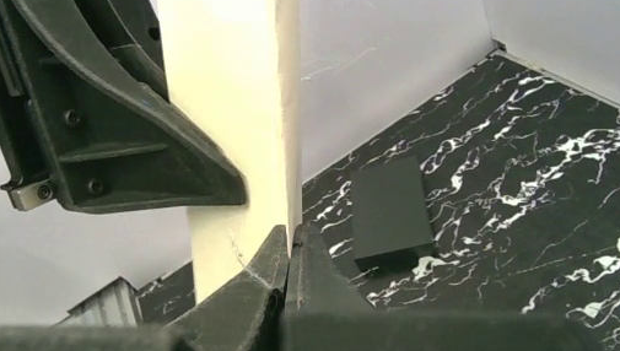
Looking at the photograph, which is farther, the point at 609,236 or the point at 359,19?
the point at 359,19

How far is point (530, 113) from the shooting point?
0.764m

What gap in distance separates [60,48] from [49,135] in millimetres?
36

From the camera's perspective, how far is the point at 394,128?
0.855m

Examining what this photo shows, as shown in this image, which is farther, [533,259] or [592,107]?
[592,107]

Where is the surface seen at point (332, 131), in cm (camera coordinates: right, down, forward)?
(3.7, -7.1, 87.3)

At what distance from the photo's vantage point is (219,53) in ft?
0.604

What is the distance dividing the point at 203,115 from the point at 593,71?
0.719 meters

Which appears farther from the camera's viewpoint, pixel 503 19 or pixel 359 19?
pixel 503 19

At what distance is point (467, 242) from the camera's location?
651 mm

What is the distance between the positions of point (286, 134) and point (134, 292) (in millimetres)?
730

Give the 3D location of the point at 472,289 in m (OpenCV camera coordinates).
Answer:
(0.186, 0.130, 0.605)

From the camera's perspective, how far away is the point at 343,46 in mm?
807

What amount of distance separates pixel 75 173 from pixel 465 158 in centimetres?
61.9

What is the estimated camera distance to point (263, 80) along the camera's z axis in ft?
0.586

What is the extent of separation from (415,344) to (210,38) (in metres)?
0.167

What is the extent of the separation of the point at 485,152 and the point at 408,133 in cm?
13.3

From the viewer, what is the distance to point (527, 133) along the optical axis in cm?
73.9

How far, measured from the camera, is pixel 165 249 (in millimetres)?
846

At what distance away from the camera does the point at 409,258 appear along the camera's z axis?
26.11 inches

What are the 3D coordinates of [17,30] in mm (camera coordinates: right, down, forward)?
(-107, -53, 196)

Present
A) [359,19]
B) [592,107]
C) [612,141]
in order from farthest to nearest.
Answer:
[359,19] → [592,107] → [612,141]

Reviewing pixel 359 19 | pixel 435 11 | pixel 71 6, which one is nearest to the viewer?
pixel 71 6
